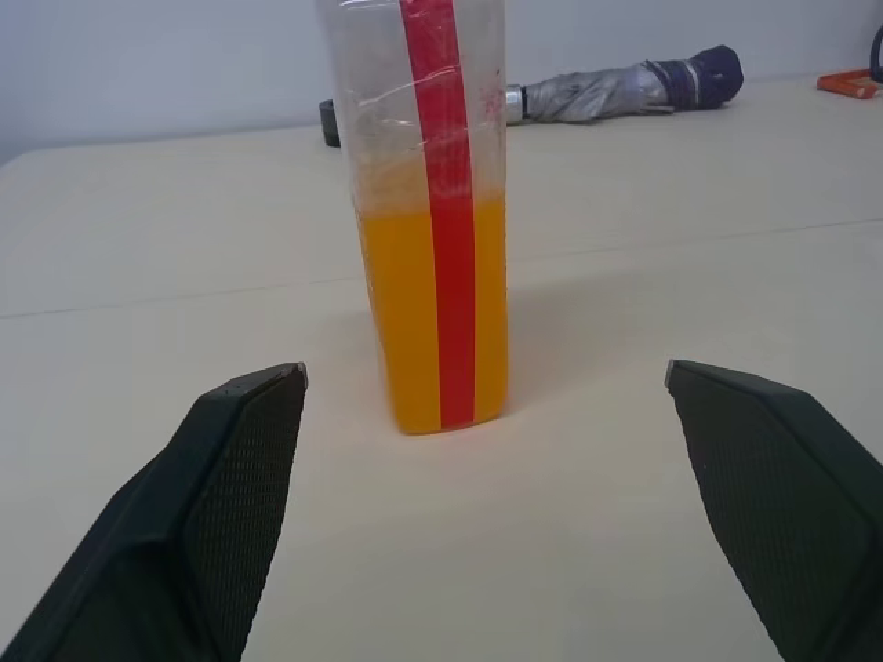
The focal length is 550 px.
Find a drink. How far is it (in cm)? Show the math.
Location: (421, 311)
Edges: (357, 217), (506, 212)
Size in the image = √((506 - 357)² + (217 - 212)²) = 149 px
Physical size ≈ 4.5 cm
Depth = focal length × physical size / size in the image = 550 × 4.5 / 149 = 16.6 cm
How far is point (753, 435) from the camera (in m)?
0.077
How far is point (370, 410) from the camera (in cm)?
21.2
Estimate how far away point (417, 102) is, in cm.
14.6
